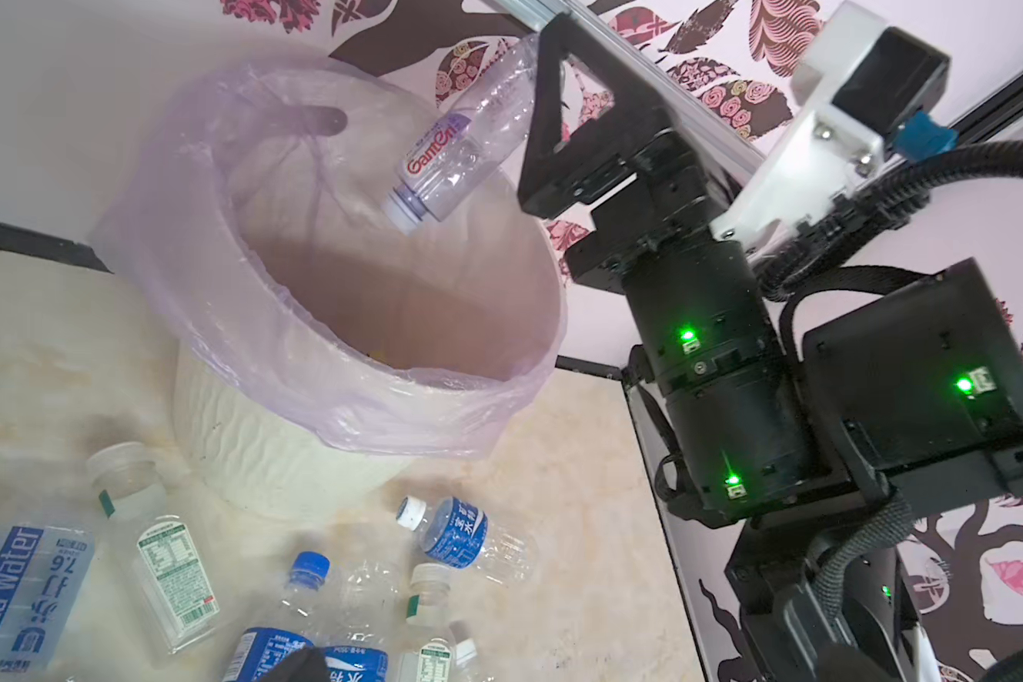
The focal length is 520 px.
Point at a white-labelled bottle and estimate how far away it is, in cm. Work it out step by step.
Location: (151, 539)
Edges: (102, 450), (203, 637)
Size in pixels = √((203 − 102)² + (637 − 450)²) = 213 px
Physical size ≈ 16.0 cm
Depth = focal length × physical size ÷ size in pixels = 520 × 16.0 ÷ 213 = 39.1 cm
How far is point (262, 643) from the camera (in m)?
0.406
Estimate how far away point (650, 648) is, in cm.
73.1
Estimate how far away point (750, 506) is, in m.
0.209
